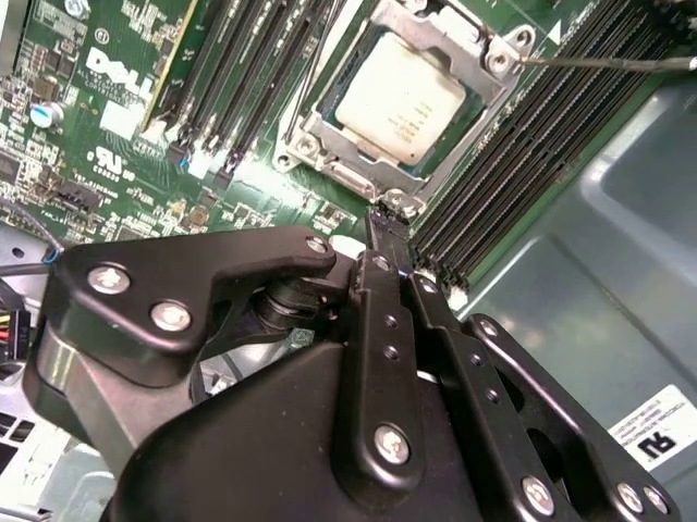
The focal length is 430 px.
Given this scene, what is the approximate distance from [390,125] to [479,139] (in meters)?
0.043

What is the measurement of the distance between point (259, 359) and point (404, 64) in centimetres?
18.8

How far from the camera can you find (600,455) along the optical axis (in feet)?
0.288

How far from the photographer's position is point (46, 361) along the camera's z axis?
0.071 m

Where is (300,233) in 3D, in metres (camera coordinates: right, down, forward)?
(-0.013, -0.007, 0.117)

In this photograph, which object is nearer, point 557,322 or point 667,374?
point 667,374

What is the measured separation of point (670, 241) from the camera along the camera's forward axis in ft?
0.494

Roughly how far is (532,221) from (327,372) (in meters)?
0.165

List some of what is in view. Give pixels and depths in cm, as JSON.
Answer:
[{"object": "thin metal rod", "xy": [610, 61], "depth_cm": 12.8}, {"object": "cpu cover", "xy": [318, 114], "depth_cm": 17.5}]

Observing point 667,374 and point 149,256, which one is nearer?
point 149,256

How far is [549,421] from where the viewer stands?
0.099 metres

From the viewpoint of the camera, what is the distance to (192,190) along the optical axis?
0.643ft

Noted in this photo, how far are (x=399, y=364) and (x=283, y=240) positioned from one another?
0.148ft

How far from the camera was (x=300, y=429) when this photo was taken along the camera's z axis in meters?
0.067

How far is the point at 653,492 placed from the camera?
0.085 m

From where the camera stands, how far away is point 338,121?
17.7cm

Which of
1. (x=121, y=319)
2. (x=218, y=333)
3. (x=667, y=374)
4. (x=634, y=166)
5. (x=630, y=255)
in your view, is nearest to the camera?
(x=121, y=319)

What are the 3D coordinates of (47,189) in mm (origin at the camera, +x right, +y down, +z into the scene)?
(-134, -31, 191)
